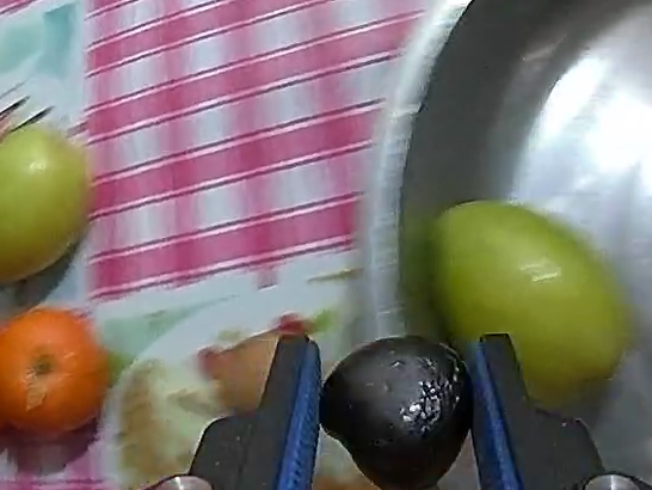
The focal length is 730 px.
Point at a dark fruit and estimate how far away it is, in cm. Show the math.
Location: (392, 396)
Opposite edges: (350, 354), (454, 458)
Size in the image = sqrt((454 - 350)**2 + (458 - 354)**2) = 147 px
True size ~ 2.4 cm
Depth = focal length * true size / size in the image = 730 * 2.4 / 147 = 11.9 cm
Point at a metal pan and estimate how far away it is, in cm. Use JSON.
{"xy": [625, 62], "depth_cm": 20.2}
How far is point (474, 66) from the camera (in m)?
0.190
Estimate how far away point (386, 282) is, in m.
0.166
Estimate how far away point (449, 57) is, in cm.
18.5
